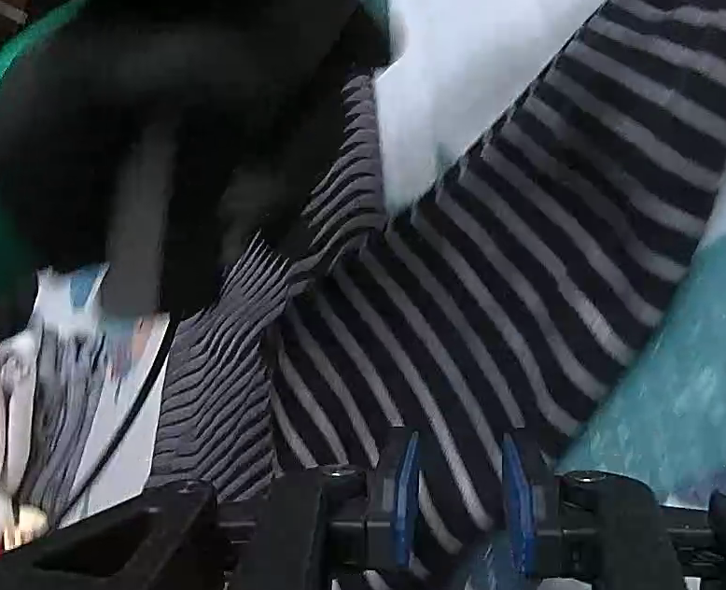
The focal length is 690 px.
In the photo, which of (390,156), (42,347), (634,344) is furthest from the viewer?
(42,347)

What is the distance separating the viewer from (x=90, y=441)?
0.81m

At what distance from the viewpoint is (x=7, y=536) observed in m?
0.79

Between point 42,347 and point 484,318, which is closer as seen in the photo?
point 484,318

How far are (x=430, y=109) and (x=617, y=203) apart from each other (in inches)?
6.13

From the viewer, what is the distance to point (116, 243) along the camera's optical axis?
0.20 m

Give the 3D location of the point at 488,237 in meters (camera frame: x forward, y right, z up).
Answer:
(0.200, 0.036, 0.017)

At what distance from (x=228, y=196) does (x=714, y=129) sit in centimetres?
13.4

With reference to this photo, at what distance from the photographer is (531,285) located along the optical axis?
0.18 meters

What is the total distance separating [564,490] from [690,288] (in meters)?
0.08

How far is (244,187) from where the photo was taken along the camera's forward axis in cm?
19.9

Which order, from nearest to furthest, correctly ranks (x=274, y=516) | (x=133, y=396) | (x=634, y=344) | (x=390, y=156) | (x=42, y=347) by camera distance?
(x=274, y=516) → (x=634, y=344) → (x=390, y=156) → (x=133, y=396) → (x=42, y=347)

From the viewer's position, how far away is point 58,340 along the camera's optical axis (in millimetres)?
886

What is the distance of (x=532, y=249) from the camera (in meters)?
0.19

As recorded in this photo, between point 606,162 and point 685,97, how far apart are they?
30 mm

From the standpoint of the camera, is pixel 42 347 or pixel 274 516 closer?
pixel 274 516

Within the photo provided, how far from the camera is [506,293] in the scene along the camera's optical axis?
18.7 centimetres

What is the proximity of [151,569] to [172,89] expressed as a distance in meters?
0.13

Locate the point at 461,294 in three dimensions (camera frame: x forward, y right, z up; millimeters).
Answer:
(197, 28, 0)

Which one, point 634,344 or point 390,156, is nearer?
point 634,344

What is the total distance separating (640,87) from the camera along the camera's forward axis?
0.578 ft

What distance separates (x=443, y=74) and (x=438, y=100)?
1.6 cm

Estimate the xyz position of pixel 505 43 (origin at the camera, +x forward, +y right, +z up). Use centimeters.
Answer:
(27.9, 5.9, 10.7)
